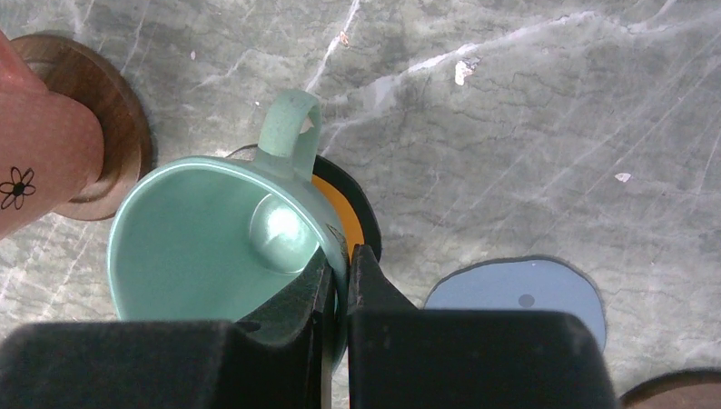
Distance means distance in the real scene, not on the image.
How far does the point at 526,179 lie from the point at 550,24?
59 millimetres

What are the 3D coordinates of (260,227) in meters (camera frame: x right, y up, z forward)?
(-0.044, -0.010, 0.174)

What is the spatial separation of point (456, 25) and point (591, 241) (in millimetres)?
106

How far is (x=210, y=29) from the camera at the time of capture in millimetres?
166

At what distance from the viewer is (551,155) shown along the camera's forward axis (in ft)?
0.518

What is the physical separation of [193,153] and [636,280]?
208mm

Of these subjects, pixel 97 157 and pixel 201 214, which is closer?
pixel 201 214

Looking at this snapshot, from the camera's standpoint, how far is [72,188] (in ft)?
0.561

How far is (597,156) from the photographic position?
15.5 centimetres

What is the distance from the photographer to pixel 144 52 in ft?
0.573

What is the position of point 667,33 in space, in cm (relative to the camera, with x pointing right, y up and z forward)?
(10.8, 6.0, 13.6)

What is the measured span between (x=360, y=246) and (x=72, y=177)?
5.13 inches

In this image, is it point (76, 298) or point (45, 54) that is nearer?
point (45, 54)

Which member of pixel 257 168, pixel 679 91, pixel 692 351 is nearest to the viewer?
pixel 257 168

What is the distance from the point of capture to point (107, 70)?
0.176 m

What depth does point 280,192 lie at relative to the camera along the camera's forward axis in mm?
111

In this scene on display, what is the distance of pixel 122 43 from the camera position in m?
0.175

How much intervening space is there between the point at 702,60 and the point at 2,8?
292mm

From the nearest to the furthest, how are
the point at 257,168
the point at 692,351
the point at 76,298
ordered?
the point at 257,168, the point at 692,351, the point at 76,298

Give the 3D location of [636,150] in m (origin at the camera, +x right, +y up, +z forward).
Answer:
(0.107, 0.021, 0.151)

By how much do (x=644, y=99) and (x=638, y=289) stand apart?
0.082 meters

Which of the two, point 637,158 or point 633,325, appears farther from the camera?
point 633,325

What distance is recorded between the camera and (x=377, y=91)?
16.2 centimetres
